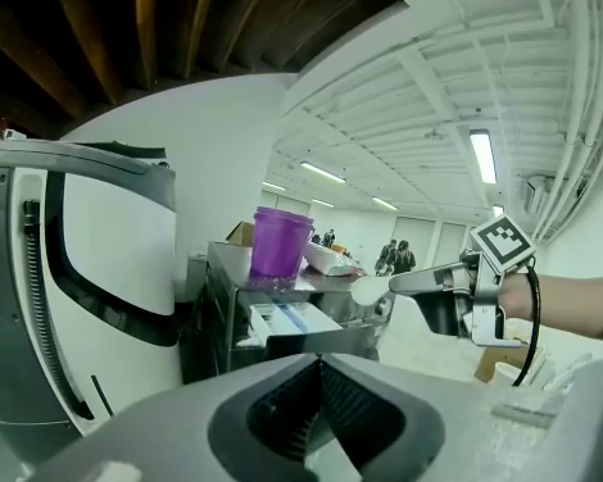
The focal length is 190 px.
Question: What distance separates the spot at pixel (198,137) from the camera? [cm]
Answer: Depth: 140.8 centimetres.

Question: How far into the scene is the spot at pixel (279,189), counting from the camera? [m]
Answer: 5.504 metres from the camera.

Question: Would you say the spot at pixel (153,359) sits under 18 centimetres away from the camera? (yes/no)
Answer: no

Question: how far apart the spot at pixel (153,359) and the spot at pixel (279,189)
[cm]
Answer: Best guess: 543.9 centimetres.

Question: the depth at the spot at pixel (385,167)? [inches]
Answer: Its depth is about 135.4 inches.

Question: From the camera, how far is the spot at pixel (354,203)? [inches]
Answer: Maybe 224.8 inches.

